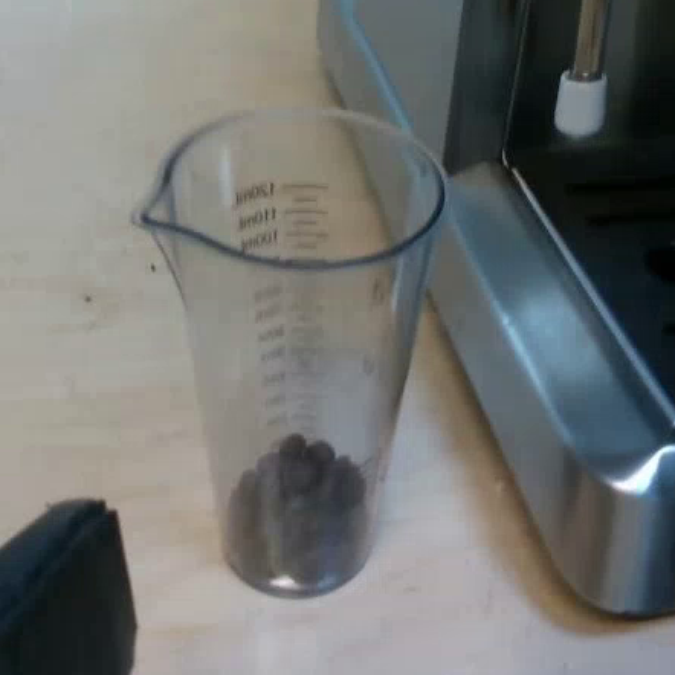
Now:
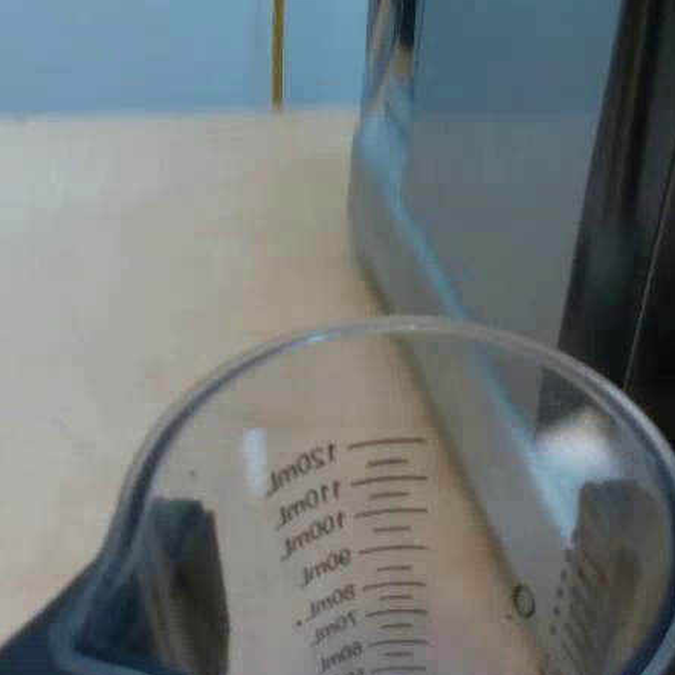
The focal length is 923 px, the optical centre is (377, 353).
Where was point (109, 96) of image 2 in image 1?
out of view
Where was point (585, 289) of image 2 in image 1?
[471, 62]
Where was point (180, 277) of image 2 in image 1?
[171, 81]
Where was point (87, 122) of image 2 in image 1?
out of view
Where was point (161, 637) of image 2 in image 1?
on the gripper
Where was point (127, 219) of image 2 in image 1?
[126, 32]
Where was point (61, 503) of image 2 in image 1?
[77, 238]
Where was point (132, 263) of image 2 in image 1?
[130, 68]
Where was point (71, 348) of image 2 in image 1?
[80, 130]
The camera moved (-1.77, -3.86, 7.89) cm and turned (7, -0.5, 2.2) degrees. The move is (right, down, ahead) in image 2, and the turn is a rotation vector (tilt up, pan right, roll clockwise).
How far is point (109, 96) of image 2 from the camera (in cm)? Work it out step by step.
Same point in image 1: out of view, so can't triangulate
Depth ≈ 93.8 cm
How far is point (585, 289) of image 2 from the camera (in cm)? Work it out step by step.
Same point in image 1: (471, 62)
Lens distortion: small
Corrected for the turn = (471, 62) rotated by (-7, 0.5, -2.2) degrees = (467, 178)
Disparity in x = 467 − 585 = -118 px
Pixels from centre = 467 − 377 = 90 px
Depth = (focal length × move right − pixels from centre × move ahead) ÷ disparity = (923 × (-1.77) − 90 × 7.89) ÷ (-118) = (-1633.71 − 710.1) ÷ (-118) = -2343.81 ÷ (-118) = 19.9 cm
